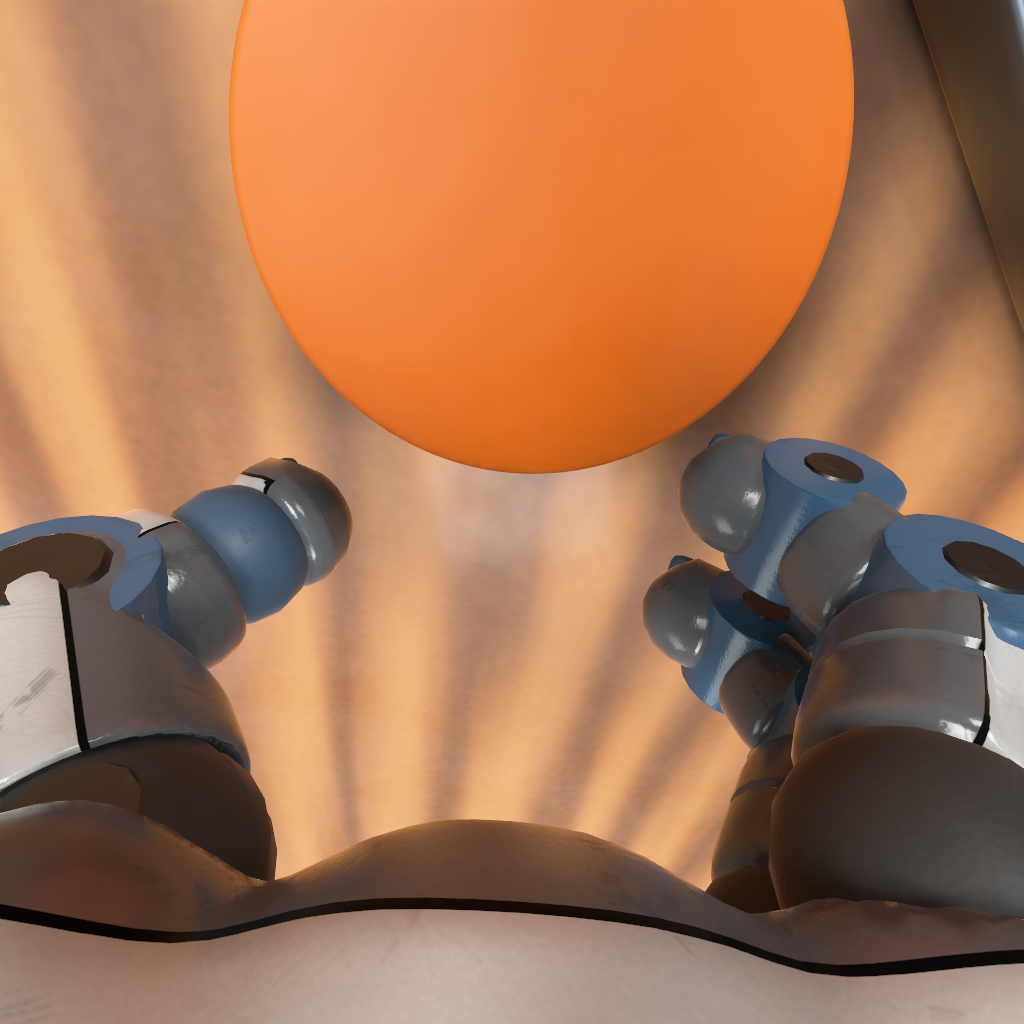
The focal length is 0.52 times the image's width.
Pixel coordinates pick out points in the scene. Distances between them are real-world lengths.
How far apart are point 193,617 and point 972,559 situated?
0.103 metres

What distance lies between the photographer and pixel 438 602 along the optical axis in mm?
178

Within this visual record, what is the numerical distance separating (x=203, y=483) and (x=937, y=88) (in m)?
0.185

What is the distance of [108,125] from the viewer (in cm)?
10.7

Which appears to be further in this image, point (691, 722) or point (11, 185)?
point (691, 722)

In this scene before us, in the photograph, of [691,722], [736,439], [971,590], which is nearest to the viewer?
[971,590]

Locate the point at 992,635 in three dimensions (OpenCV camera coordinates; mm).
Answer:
(52, 13, 60)

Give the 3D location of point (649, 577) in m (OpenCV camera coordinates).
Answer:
(0.042, 0.020, 0.170)

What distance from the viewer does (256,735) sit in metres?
0.224

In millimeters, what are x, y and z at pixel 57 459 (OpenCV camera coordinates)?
(-124, -14, 151)

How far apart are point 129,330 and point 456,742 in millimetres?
177

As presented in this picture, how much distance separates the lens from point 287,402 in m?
0.140

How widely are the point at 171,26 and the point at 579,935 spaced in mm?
144

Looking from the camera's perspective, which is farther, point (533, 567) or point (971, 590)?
point (533, 567)

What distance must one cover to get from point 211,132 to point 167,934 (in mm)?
129

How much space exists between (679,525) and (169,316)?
0.139m

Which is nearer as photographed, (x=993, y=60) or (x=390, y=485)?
(x=993, y=60)

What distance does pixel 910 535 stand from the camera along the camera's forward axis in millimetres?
72

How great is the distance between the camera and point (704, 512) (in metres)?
0.094

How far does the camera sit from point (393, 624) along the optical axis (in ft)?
0.606

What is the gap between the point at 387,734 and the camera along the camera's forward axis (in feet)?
0.725

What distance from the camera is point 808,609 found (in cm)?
8.1

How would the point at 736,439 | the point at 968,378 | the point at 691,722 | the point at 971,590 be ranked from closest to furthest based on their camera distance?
1. the point at 971,590
2. the point at 736,439
3. the point at 968,378
4. the point at 691,722
